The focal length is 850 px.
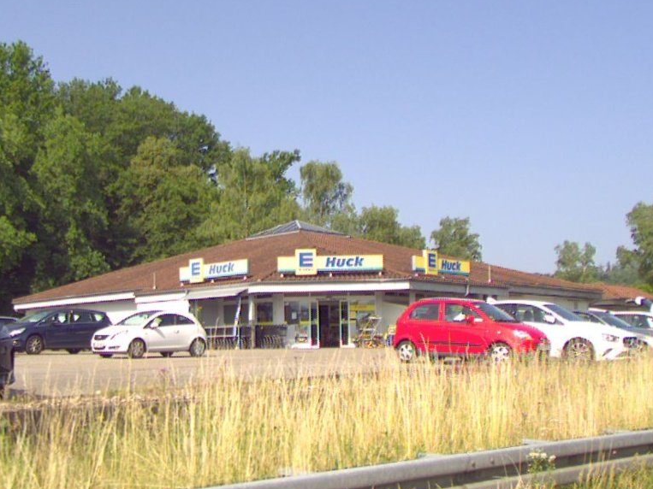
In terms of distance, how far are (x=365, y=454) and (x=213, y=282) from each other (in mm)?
35135

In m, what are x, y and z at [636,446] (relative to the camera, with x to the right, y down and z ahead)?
(2.41, 1.57, 7.21)

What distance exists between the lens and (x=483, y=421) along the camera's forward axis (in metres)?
7.62

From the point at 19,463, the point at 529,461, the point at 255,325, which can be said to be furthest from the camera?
the point at 255,325

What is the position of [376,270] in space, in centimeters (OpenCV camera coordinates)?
(217, 119, 4062)

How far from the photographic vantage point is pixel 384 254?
48314mm

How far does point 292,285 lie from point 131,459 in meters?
32.7

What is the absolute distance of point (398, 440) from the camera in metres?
6.30

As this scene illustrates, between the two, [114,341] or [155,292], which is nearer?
[114,341]

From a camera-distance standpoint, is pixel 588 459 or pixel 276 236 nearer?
pixel 588 459

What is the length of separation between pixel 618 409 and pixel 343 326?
3232 centimetres

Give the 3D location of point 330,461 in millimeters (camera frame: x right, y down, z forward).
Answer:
(30, 1690, 6888)

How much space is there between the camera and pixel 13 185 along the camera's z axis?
2930 inches

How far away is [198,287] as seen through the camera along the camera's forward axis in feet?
137

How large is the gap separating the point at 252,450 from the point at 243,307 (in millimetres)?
37345

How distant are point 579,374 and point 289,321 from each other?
1360 inches

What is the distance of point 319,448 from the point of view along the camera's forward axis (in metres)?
5.79

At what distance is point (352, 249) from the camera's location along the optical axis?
47.5 metres

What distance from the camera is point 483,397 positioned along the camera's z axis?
817 cm

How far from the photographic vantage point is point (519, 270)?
57.4 m

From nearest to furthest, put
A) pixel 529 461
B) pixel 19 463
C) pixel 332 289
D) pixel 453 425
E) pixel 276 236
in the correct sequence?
1. pixel 529 461
2. pixel 19 463
3. pixel 453 425
4. pixel 332 289
5. pixel 276 236

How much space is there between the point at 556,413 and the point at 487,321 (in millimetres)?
11951

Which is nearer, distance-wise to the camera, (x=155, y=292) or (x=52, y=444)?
(x=52, y=444)
